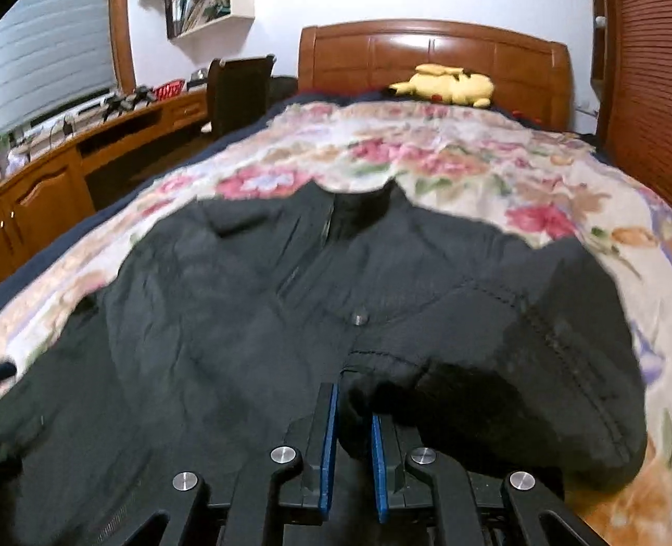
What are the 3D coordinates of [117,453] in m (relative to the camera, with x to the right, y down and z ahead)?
(-0.147, 0.114, 0.156)

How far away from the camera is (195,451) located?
167mm

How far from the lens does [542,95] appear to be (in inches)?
52.90

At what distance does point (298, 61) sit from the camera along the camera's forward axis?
1.745 m

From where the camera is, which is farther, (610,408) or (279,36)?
(279,36)

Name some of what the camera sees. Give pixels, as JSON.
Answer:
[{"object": "desk", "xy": [18, 208]}]

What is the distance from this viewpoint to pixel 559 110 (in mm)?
1337

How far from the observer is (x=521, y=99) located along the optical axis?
4.578ft

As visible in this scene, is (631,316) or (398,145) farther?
(398,145)

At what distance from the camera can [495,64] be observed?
1.377 m

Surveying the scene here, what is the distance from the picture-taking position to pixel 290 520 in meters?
0.059

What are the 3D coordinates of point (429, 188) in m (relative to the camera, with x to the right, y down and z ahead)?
(0.153, -0.143, 0.517)

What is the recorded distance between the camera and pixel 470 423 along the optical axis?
3.95 inches

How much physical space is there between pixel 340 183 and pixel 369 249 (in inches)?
8.83

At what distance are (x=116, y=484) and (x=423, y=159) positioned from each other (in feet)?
2.311

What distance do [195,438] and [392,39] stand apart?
202.2 cm

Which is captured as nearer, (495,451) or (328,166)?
(495,451)

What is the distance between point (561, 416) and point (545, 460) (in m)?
0.022
